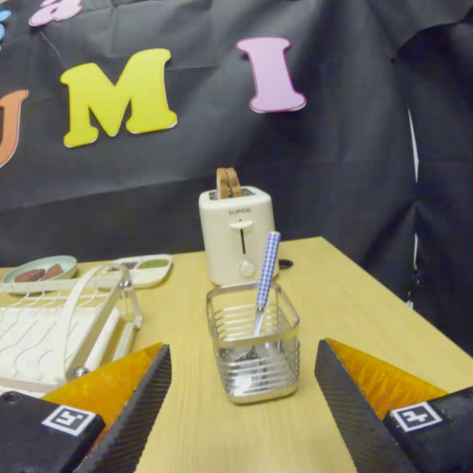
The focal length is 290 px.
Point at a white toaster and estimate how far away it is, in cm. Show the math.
Pixel: (238, 223)
Edge pixels: (203, 240), (274, 230)
Size in pixels = √((274 − 203)² + (240 − 230)²) = 72 px
True size ≈ 11.3 cm
Distance from the camera = focal length × true size ÷ size in pixels = 290 × 11.3 ÷ 72 = 45.5 cm
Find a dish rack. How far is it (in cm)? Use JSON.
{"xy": [36, 332], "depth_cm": 33.2}
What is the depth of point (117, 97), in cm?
68.9
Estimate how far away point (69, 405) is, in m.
0.072
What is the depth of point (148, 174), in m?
0.742
